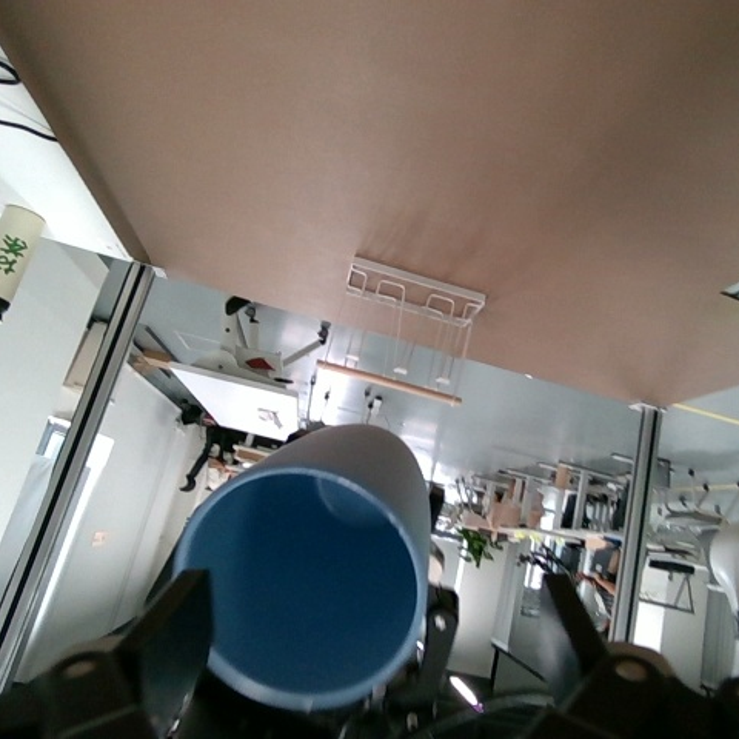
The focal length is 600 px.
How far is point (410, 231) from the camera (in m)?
0.851
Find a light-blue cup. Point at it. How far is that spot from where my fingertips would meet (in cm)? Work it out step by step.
Where the fingertips would meet: pixel (381, 588), depth ≈ 16.4 cm
Light-blue cup: pixel (313, 542), depth ≈ 25.3 cm
Ahead = object depth - fingertip depth = 25.3 - 16.4 = 8.9 cm
Right of the fingertips ≈ -3.5 cm
Down from the fingertips ≈ 1.3 cm
Total distance = √(ahead² + right² + down²) = √(8.9² + (-3.5)² + 1.3²) = 9.7 cm
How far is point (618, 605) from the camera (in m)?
1.320
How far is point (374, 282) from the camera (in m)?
1.044
